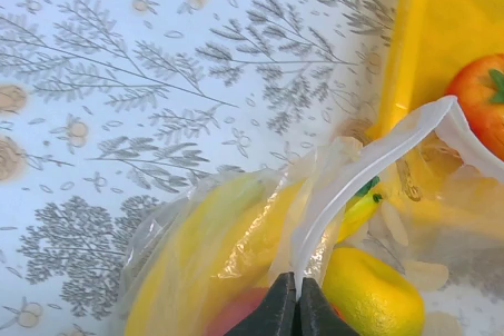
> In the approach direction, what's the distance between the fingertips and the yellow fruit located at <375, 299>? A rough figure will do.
4 centimeters
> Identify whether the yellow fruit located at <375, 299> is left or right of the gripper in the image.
right
